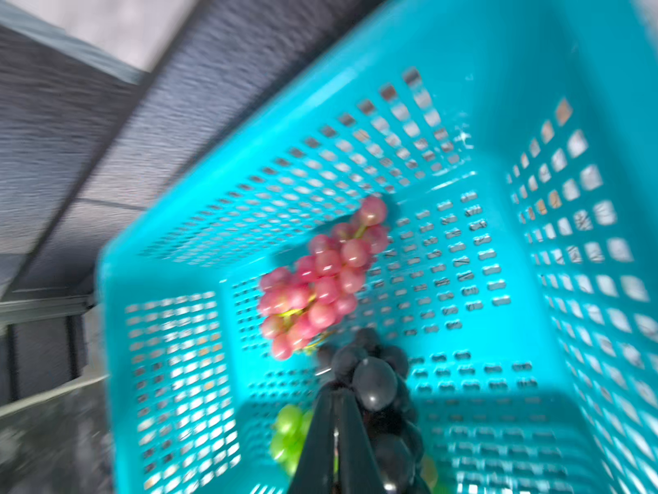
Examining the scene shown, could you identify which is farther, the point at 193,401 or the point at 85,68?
the point at 193,401

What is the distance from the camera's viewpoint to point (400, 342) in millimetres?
203

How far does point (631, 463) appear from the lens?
110 millimetres

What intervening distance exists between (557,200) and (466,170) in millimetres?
70

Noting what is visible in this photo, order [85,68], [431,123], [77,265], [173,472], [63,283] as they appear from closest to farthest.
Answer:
1. [431,123]
2. [85,68]
3. [173,472]
4. [77,265]
5. [63,283]

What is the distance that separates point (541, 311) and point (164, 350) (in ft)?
1.006

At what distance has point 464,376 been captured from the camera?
17.9 centimetres

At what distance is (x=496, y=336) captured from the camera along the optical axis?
0.557ft

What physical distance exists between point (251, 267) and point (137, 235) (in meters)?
0.104

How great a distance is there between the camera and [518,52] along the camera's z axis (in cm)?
10.4

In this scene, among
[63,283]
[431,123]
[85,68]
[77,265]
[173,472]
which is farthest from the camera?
[63,283]

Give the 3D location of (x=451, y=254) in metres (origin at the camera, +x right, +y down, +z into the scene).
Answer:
(0.082, 0.005, 0.184)

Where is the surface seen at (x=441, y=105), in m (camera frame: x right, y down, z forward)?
(0.057, -0.067, 0.141)

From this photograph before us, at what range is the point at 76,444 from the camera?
0.322 metres

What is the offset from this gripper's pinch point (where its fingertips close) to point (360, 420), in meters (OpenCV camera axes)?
(0.008, -0.004, -0.014)

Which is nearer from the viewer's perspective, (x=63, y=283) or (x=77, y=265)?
(x=77, y=265)

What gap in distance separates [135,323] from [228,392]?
0.368ft

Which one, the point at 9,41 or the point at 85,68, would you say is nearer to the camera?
the point at 9,41

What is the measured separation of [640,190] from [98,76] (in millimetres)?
283

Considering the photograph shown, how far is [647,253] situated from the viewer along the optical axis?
0.243 feet

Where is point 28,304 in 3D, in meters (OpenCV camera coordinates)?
(-0.582, 0.104, 0.541)

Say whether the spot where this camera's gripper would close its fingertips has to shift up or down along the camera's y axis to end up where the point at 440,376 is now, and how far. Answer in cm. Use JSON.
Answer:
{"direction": "down", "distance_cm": 3.2}

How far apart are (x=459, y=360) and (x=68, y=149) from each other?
0.344 meters

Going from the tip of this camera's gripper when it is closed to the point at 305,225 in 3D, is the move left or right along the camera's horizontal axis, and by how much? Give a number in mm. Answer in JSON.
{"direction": "left", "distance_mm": 21}

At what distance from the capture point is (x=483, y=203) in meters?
0.173

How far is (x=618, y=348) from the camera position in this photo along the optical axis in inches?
3.95

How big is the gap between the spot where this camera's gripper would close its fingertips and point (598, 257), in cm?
10.6
